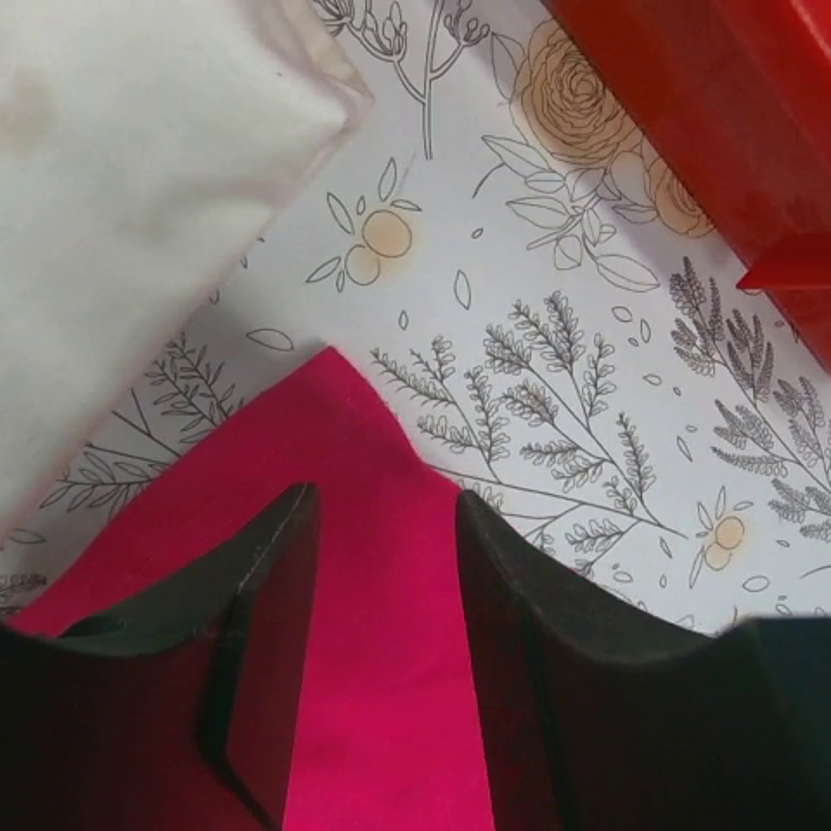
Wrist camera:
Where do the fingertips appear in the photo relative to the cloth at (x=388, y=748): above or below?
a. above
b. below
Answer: a
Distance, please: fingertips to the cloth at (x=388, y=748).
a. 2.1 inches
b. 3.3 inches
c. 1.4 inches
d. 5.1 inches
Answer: b
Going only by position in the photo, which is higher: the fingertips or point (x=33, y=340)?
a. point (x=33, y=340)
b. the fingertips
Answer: a
